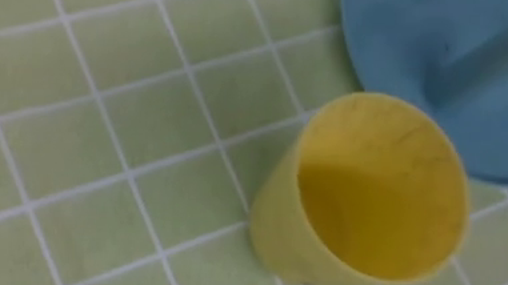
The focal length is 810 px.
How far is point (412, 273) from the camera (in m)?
0.346
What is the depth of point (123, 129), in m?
0.387
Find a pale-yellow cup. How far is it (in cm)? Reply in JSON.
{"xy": [362, 205], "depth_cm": 39.2}
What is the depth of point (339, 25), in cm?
44.3
